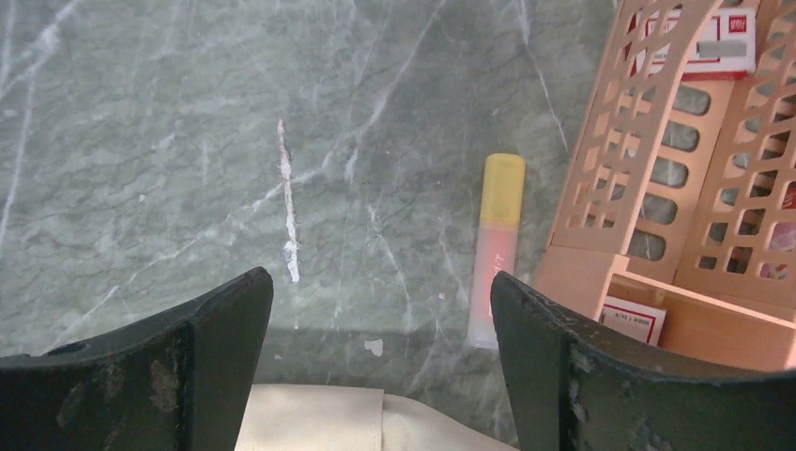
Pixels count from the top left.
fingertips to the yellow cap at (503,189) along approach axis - 0.089 metres
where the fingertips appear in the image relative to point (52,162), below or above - below
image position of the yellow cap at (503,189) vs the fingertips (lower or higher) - higher
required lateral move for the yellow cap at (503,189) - right
